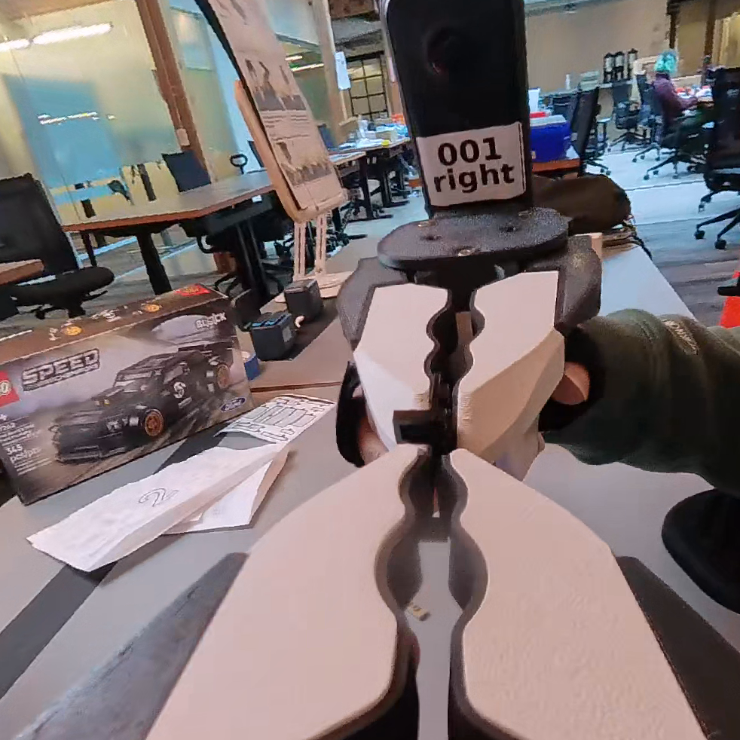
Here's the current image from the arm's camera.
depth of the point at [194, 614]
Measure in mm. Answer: 81
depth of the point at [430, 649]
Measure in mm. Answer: 344
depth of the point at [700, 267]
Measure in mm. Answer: 3393
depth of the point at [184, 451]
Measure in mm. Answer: 697
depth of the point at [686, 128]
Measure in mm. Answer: 4896
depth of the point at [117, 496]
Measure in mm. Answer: 606
